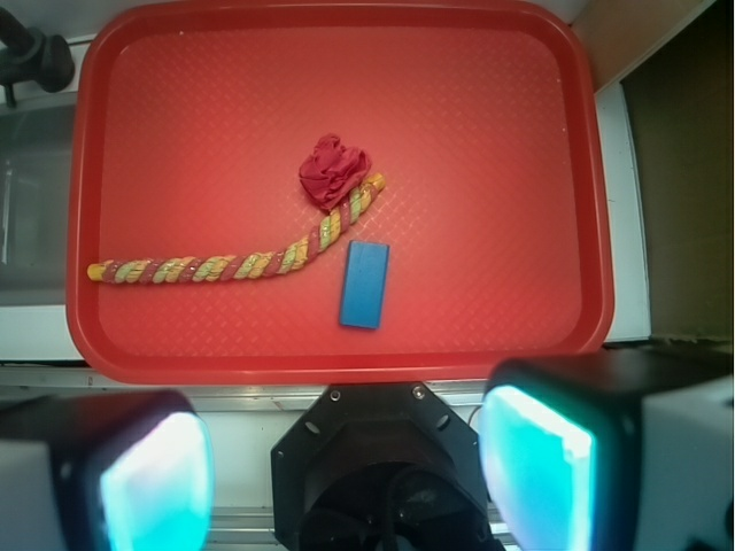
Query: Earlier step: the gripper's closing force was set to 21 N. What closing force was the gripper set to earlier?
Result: The gripper's closing force was set to 21 N.
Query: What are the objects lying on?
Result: They are lying on a red tray with rounded corners and a textured surface.
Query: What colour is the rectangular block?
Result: Blue
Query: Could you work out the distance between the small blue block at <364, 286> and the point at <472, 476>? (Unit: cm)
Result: 15.1cm
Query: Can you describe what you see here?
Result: A red tray holds a twisted, multicoloured rope-like stick, a crumpled dark pink-red wad and a blue rectangular block. The wad sits against one end of the rope-like stick, and the block lies nearby. Two gripper fingers with glowing cyan pads reach in from the bottom of the view.
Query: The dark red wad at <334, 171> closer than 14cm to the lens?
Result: no
